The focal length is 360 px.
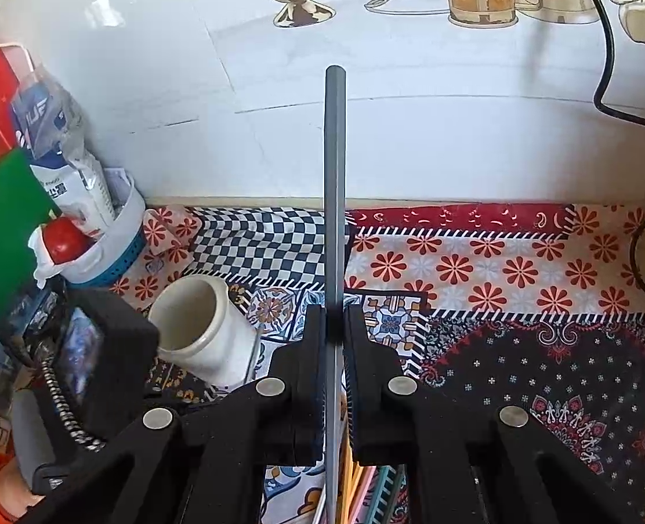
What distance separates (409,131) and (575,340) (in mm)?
260

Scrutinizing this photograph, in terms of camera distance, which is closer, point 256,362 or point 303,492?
point 303,492

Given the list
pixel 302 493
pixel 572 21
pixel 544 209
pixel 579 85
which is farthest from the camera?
pixel 544 209

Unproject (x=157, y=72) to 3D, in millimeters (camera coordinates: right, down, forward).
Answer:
(-186, -207, 328)

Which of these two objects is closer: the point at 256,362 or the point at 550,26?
the point at 550,26

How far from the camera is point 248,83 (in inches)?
12.47

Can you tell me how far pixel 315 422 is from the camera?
7.4 centimetres

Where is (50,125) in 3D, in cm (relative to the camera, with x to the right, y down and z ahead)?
(-33.3, -15.6, 31.9)

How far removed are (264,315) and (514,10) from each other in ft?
1.259

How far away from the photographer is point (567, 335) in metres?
0.281

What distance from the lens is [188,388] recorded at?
1.198 ft

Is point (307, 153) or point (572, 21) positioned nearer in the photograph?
point (572, 21)

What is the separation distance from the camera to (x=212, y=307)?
1.088ft

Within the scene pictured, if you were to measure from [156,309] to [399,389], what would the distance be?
0.307 metres

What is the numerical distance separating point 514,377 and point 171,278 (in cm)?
43.5

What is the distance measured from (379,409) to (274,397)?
0.95 inches

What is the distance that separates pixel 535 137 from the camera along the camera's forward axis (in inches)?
10.54

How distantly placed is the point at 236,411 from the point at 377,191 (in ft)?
1.127

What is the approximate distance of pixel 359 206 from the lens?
0.395 meters

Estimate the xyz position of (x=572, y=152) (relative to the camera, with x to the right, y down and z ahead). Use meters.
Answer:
(0.234, -0.097, 0.263)

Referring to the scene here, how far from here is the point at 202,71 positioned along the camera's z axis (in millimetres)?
315

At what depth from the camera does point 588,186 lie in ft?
0.930

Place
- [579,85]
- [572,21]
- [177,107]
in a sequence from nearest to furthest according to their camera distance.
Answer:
[572,21], [579,85], [177,107]
